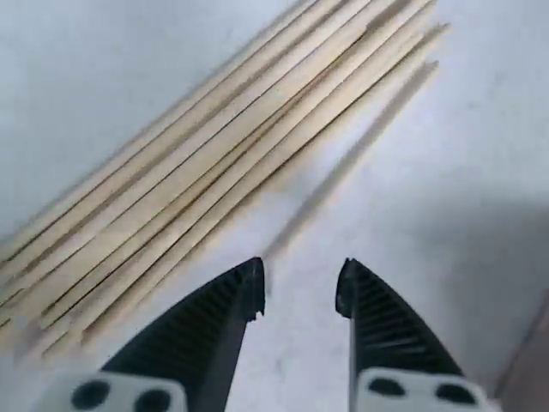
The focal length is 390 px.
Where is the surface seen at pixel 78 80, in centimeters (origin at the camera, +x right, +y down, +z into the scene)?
(-7.8, -4.9, 15.9)

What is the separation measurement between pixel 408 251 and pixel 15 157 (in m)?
0.17

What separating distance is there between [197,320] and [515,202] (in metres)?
0.15

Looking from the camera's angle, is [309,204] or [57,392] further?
[309,204]

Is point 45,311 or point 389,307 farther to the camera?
point 45,311

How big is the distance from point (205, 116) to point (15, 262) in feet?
0.32

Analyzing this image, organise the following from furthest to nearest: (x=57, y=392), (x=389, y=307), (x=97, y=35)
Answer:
(x=97, y=35)
(x=389, y=307)
(x=57, y=392)

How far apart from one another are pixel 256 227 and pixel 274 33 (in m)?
0.08

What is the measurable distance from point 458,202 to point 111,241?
0.15 meters

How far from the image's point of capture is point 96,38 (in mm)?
158

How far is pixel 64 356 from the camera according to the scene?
0.543 feet

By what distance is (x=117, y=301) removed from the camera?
16.4 cm

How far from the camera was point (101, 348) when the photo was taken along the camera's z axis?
0.17 meters

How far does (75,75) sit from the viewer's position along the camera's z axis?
158 millimetres

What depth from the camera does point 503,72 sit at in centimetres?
16.8

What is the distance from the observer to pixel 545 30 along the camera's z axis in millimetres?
167

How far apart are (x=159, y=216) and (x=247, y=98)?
0.06 m

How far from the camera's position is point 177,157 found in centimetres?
16.2

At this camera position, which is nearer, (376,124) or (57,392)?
(57,392)

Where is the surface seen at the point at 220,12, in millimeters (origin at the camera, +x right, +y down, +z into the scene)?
(-20, -77, 160)

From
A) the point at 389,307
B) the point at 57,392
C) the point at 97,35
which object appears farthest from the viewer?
the point at 97,35

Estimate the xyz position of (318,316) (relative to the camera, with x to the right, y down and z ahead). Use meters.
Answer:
(0.022, 0.051, 0.172)

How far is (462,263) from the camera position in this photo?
174 millimetres
